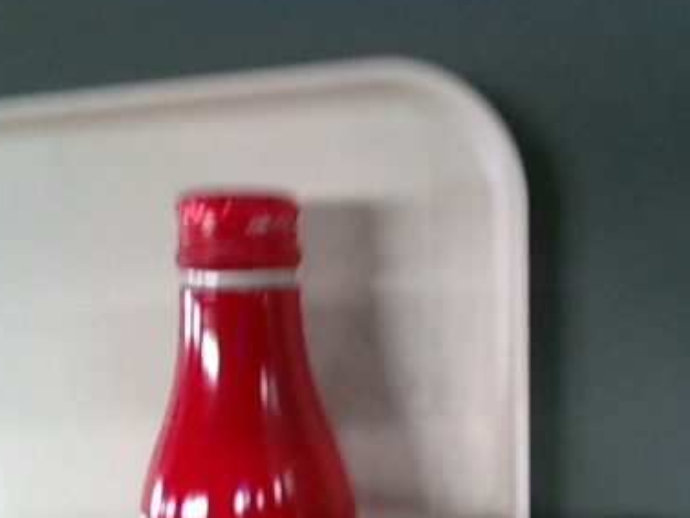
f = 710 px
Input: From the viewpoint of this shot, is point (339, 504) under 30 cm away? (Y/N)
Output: Y
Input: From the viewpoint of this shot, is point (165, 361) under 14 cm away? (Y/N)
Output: N
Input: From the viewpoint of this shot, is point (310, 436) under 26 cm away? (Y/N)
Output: Y
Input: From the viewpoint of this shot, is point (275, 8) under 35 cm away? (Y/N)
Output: Y
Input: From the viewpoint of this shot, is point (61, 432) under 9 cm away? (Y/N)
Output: N
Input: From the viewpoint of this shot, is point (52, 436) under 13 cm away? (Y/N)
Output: N
